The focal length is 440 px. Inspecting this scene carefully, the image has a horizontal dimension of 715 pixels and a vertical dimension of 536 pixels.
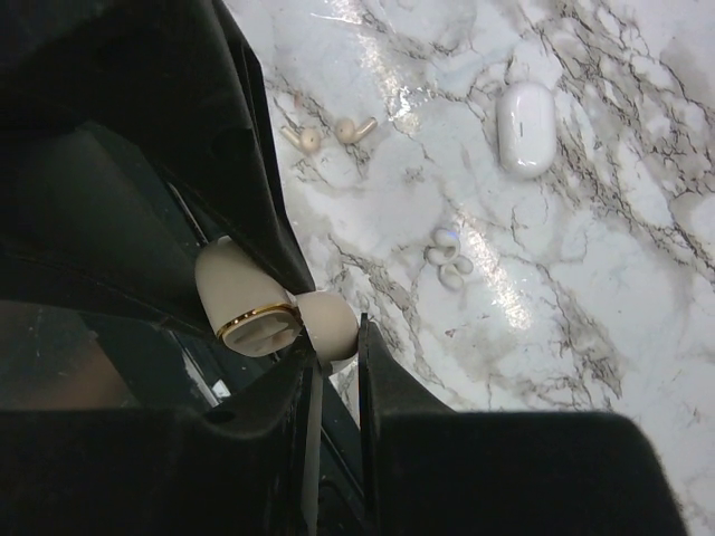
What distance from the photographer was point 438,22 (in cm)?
32.0

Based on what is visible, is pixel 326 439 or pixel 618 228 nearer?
pixel 618 228

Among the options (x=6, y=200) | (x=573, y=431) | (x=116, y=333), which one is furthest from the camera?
(x=116, y=333)

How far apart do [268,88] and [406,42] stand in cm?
10.9

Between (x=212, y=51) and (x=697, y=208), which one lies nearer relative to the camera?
(x=212, y=51)

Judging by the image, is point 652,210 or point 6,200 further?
point 652,210

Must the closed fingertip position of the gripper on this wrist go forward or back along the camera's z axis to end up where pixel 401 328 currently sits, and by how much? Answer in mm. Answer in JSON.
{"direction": "forward", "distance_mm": 213}

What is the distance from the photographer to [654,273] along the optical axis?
34.6 cm

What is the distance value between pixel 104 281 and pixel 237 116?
0.053 metres

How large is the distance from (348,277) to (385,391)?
0.273 meters

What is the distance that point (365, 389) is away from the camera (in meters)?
0.091

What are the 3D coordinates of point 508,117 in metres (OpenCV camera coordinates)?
(0.106, -0.109, 0.311)

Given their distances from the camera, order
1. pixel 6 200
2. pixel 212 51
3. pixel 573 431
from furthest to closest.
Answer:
pixel 6 200 > pixel 212 51 > pixel 573 431

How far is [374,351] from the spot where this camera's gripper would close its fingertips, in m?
0.040

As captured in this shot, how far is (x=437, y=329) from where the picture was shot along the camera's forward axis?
36.1cm

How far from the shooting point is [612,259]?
0.345 meters

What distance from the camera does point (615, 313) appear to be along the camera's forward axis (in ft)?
1.158

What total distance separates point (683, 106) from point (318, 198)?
0.926 ft

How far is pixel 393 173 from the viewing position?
13.41 inches

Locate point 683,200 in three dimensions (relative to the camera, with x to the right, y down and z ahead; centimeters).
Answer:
(25.0, -5.4, 33.5)

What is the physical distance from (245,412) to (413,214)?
0.943 ft

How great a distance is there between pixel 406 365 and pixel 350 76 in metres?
0.234

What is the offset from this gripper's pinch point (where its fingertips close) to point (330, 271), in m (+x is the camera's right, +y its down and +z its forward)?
(-0.019, -0.018, 0.208)

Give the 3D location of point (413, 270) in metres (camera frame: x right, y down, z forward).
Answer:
(0.043, 0.000, 0.354)

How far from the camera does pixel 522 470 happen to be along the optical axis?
0.101 feet

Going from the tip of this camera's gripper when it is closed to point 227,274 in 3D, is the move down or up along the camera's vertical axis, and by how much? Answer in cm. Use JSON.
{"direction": "up", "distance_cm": 1.9}

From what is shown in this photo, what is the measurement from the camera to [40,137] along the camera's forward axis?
0.106 meters
